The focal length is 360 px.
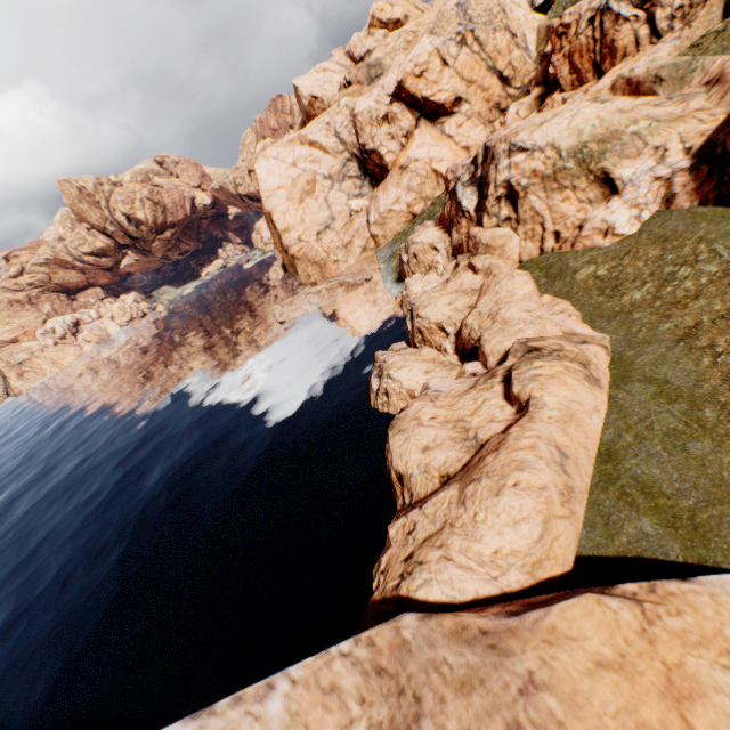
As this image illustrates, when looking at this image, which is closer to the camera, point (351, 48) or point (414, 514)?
point (414, 514)

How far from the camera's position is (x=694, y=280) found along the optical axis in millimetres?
14742

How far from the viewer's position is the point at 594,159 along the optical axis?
20.6m

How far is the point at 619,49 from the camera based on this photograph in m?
35.3

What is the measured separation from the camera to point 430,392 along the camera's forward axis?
16.4 meters

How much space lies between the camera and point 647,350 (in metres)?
14.0

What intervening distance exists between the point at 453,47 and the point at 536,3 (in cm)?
2458

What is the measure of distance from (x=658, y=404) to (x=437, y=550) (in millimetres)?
9612

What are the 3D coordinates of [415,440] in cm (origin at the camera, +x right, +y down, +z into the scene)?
(182, 272, 1311)

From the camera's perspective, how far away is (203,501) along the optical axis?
75.8ft

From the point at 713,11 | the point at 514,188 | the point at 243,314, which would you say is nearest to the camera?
the point at 514,188

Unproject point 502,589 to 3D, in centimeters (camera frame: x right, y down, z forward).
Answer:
(287, 468, 761)

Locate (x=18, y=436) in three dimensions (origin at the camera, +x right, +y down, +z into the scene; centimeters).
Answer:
(-6088, 1254, 6419)

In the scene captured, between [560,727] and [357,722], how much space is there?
9.85 ft

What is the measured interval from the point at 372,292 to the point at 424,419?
28748 millimetres

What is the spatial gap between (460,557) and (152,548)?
827 inches

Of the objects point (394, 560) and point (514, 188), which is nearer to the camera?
point (394, 560)

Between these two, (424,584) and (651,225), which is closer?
(424,584)

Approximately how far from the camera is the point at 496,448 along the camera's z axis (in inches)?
404

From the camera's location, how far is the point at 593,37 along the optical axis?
37.3 m

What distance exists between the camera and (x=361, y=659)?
6324 millimetres

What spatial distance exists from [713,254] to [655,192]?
569 cm

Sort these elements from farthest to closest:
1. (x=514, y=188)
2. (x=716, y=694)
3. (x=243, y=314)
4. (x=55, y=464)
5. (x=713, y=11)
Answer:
(x=243, y=314) → (x=55, y=464) → (x=713, y=11) → (x=514, y=188) → (x=716, y=694)
